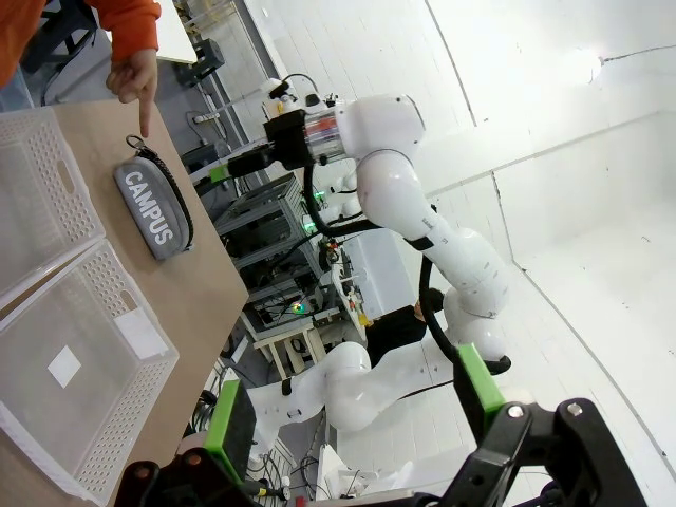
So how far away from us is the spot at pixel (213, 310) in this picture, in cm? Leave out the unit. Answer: 83.5
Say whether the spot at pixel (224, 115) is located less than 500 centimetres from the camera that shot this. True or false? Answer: true
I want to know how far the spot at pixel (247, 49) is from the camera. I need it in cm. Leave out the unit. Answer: 351.2
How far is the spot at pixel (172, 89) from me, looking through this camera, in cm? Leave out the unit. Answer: 285.0
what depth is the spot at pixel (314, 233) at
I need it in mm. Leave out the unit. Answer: 2473
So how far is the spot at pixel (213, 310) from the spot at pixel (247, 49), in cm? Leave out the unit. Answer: 359.8
